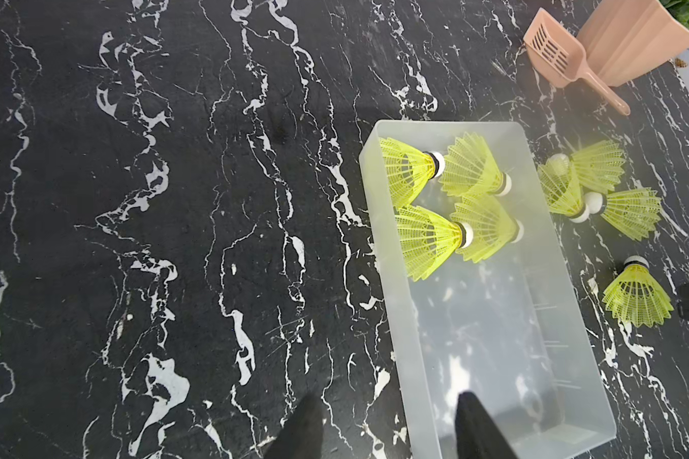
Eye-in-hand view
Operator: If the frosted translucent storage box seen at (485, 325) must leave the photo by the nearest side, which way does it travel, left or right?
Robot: right
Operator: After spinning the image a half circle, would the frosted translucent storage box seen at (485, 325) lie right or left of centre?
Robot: left
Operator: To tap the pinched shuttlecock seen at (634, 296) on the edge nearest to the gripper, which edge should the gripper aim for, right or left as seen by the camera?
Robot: left
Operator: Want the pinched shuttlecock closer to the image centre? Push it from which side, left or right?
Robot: right
